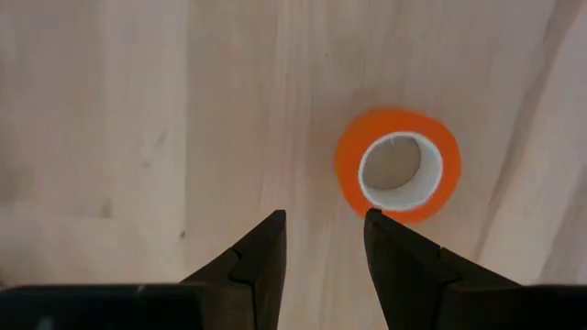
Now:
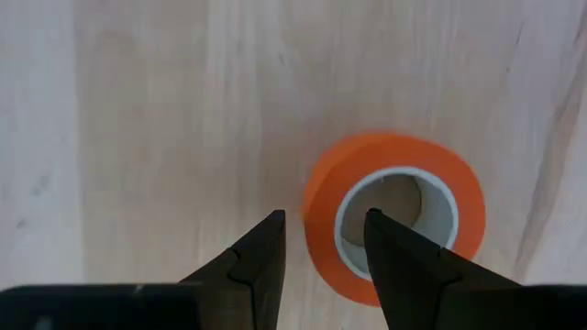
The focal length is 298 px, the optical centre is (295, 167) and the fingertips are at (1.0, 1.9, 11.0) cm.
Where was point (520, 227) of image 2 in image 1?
[495, 175]
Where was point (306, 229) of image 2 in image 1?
[338, 176]
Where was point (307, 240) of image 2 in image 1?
[339, 182]
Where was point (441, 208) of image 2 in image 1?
[432, 161]
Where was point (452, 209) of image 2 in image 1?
[439, 162]
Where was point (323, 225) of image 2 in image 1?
[350, 174]
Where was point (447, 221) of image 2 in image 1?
[436, 170]
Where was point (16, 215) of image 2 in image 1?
[142, 159]
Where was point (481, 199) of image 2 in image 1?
[458, 155]
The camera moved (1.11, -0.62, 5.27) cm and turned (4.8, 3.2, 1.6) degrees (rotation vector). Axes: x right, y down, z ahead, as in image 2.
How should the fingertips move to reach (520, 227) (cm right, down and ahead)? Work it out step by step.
Match in image 1: (495, 175)
Lens distortion: small
Corrected for the turn = (495, 175) rotated by (-4.8, -3.2, -1.6) degrees = (473, 194)
Parallax in x = 473 - 520 = -47 px
Pixels from centre = 473 - 295 = 178 px
Depth = (focal length * move right - pixels from centre * move ahead) / parallax = (298 * 1.11 - 178 * 5.27) / (-47) = (330.78 - 938.06) / (-47) = -607.28 / (-47) = 12.9 cm
Right of the camera ≈ 9.9 cm
Down from the camera ≈ 2.6 cm
Offset = (right, down, depth) - fingertips = (9.9, 2.6, 12.9) - (1.0, 1.9, 11.0) = (8.9, 0.7, 1.9) cm
Between the fingers? no
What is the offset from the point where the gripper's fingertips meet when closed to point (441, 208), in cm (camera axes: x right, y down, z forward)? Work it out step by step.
Match in image 1: (432, 161)
Lens distortion: small
Corrected for the turn = (432, 161) rotated by (-4.8, -3.2, -1.6) degrees = (413, 182)
Parallax in x = 413 - 441 = -28 px
Pixels from centre = 413 - 295 = 118 px
Depth = (focal length * move right - pixels from centre * move ahead) / parallax = (298 * 1.11 - 118 * 5.27) / (-28) = (330.78 - 621.86) / (-28) = -291.08 / (-28) = 10.4 cm
Right of the camera = (x - centre x) * depth / focal length = (441 - 295) * 10.4 / 298 = 5.1 cm
Down from the camera = (y - centre y) * depth / focal length = (208 - 167) * 10.4 / 298 = 1.4 cm
Offset = (right, down, depth) - fingertips = (5.1, 1.4, 10.4) - (1.0, 1.9, 11.0) = (4.1, -0.5, -0.6) cm
Between the fingers? maybe
